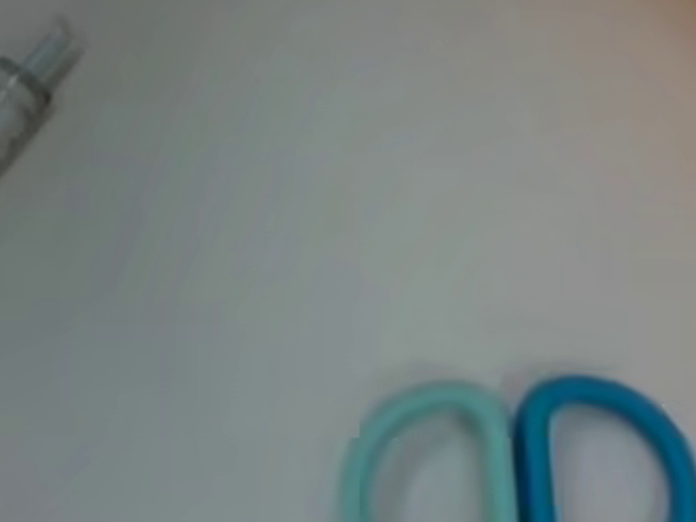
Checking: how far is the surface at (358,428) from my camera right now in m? 0.197
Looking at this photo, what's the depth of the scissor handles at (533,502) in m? 0.189
